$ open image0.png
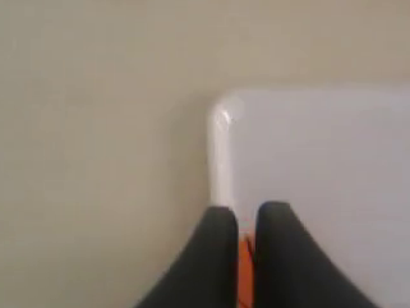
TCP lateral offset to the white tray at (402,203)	right 11 cm
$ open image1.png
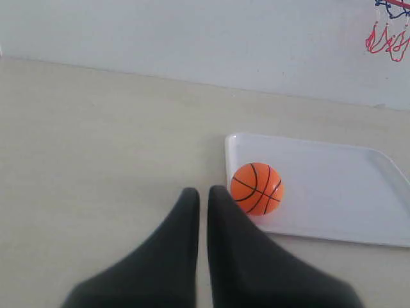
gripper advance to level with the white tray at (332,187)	29 cm
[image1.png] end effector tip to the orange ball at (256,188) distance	23 cm
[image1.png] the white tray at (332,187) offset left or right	right 18 cm
